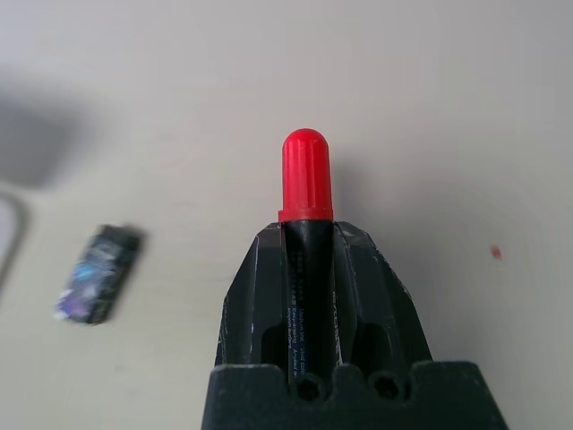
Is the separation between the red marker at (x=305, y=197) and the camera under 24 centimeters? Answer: yes
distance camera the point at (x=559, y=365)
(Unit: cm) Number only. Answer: 15.2
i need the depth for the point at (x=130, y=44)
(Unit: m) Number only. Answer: 0.202
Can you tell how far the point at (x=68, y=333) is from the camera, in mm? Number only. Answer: 168
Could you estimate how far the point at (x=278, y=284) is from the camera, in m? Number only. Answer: 0.086
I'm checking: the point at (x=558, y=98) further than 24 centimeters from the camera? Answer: no
